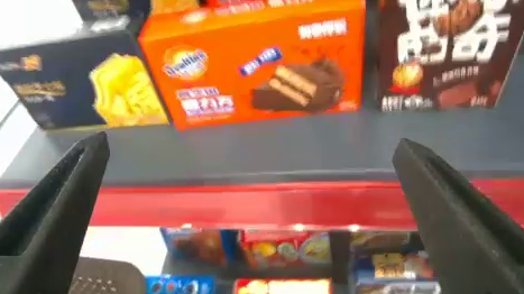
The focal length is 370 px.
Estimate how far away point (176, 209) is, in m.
0.327
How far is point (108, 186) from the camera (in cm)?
35.0
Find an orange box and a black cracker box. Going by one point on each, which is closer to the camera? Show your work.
Orange box: pixel (256, 60), depth ≈ 29.6 cm
Black cracker box: pixel (454, 7), depth ≈ 24.0 cm
Depths: 24.0 < 29.6
Answer: black cracker box
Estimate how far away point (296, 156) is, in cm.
30.5
